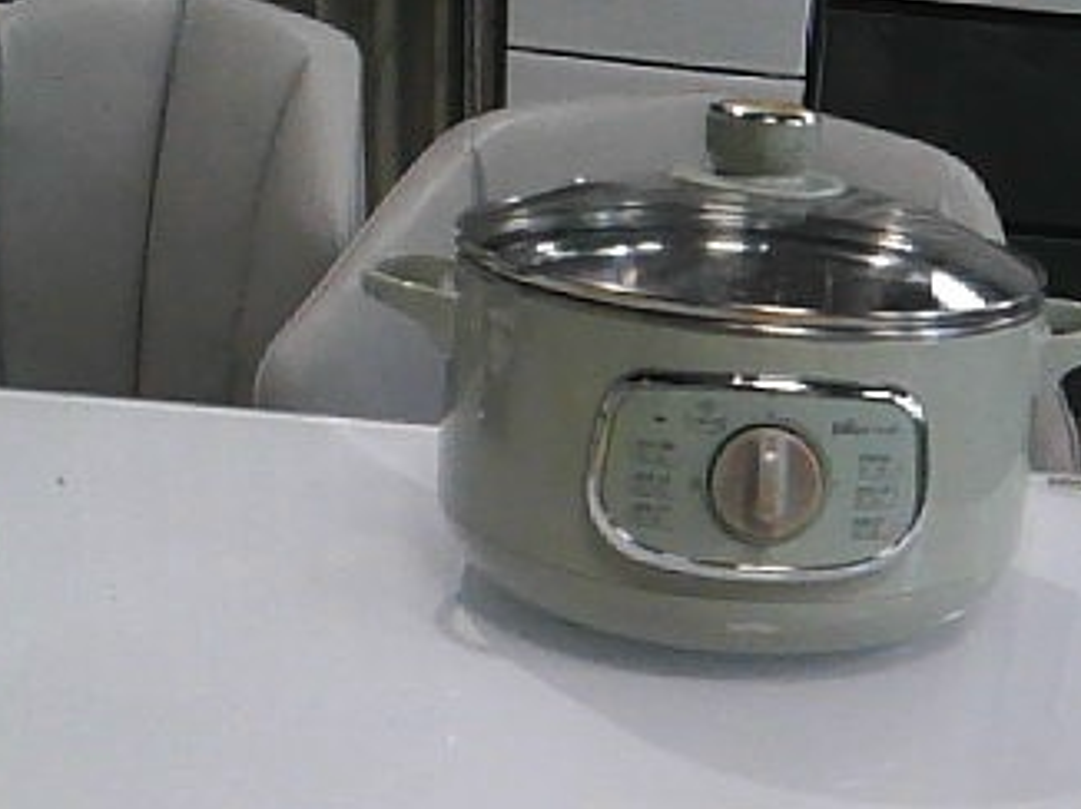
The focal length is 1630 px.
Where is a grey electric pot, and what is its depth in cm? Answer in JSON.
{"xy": [741, 416], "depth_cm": 56.4}
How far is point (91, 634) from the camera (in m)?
0.610
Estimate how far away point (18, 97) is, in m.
1.458
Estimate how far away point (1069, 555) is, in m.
0.789
